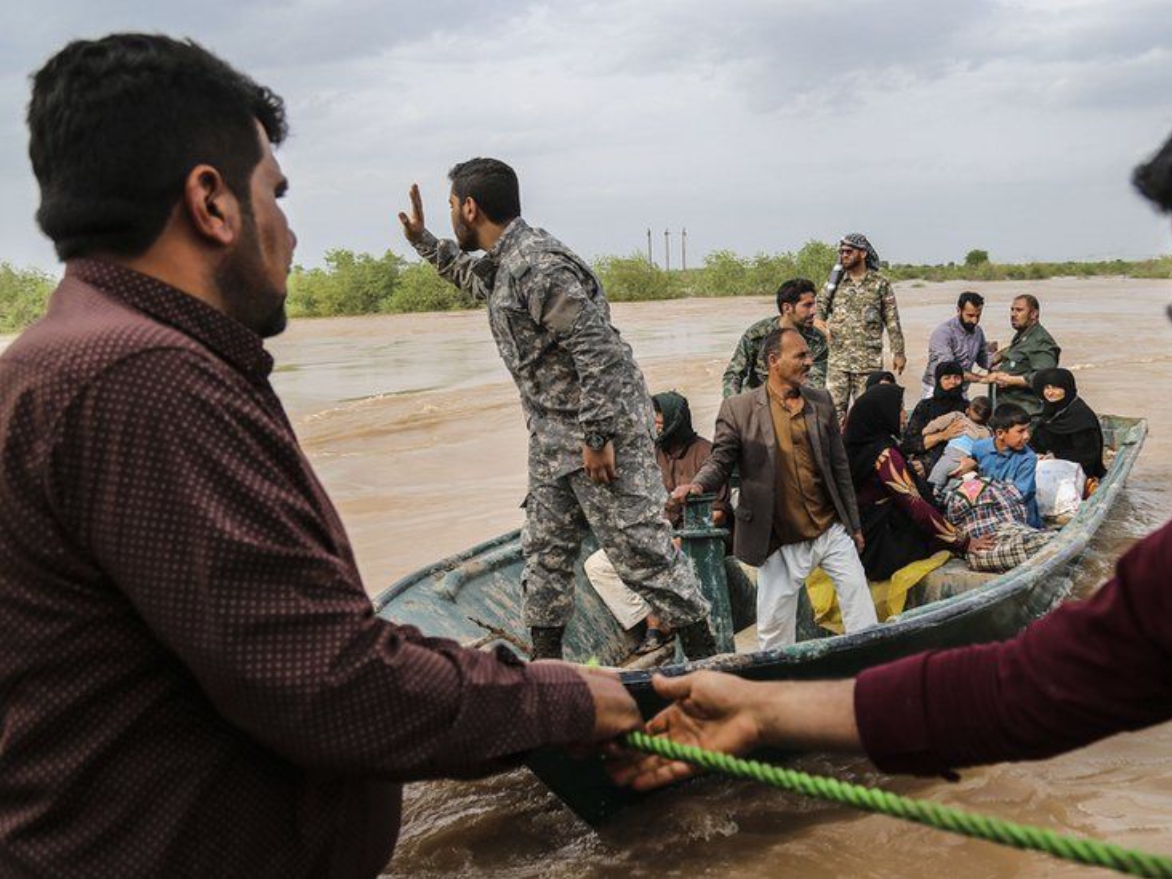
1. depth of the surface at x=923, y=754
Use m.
About 2.440m.
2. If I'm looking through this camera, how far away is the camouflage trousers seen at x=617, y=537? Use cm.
About 454.6cm.
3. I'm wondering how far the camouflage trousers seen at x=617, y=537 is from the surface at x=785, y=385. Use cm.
Approximately 90.9cm.
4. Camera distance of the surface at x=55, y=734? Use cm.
Looks like 223.4cm.
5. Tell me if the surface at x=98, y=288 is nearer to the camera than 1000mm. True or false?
false
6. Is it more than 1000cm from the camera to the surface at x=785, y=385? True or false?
false
